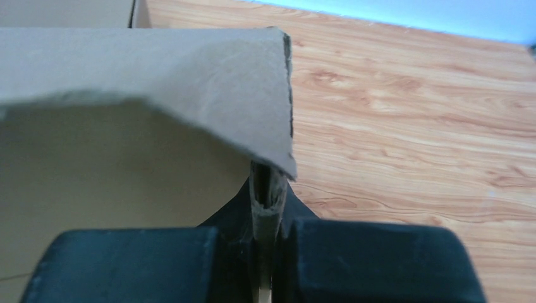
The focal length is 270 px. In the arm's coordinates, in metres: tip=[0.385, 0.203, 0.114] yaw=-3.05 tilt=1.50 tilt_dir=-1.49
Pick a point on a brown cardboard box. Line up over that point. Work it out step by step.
Brown cardboard box: at (40, 18)
Going straight down, the gripper lands at: (244, 238)
Gap right in the picture ~ -0.208 m
Gap up in the picture ~ 0.179 m
Picture right, in the arm's axes = (cos(yaw), sin(yaw)) = (cos(-3.05), sin(-3.05)) = (-0.996, -0.091)
Picture up, in the arm's axes = (-sin(yaw), cos(yaw)) = (0.091, -0.996)
Move = gap right * picture right + gap up * picture up = -0.208 * (-0.996, -0.091) + 0.179 * (0.091, -0.996) = (0.223, -0.159) m
Goal = tip + move = (0.385, 0.203) + (0.223, -0.159) = (0.608, 0.044) m
Length of the move = sqrt(0.223**2 + (-0.159)**2) = 0.274 m
Lined up before moving (within 0.02 m)? 0.274 >= 0.02, so no
